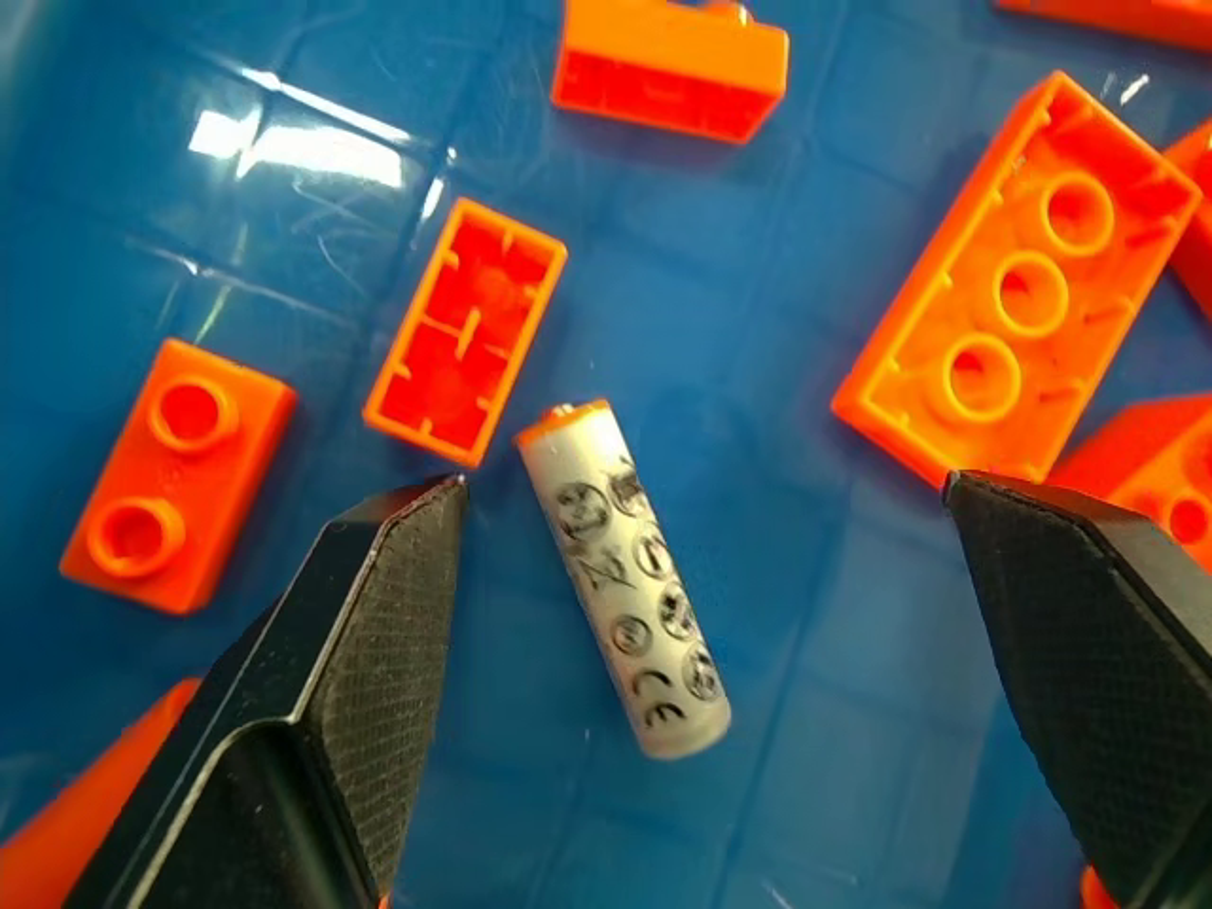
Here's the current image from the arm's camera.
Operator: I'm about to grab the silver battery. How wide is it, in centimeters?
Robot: 1.4 centimetres.
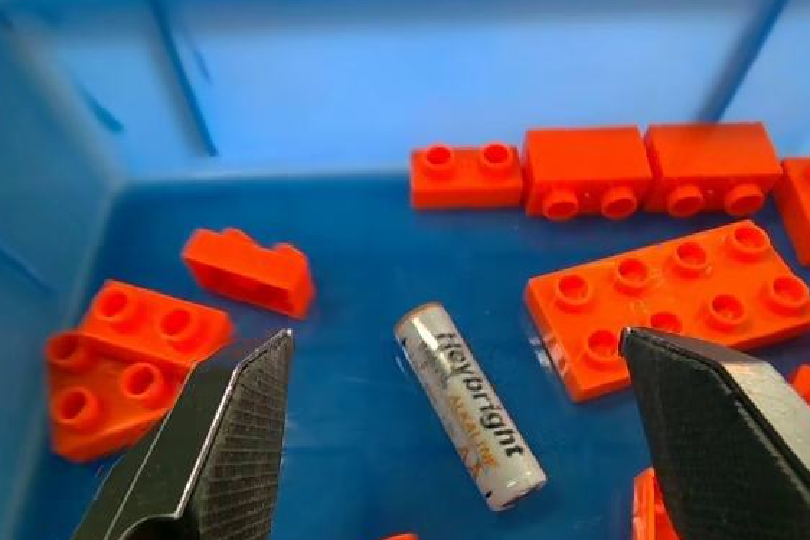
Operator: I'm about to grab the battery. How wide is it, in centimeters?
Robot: 1.4 centimetres.
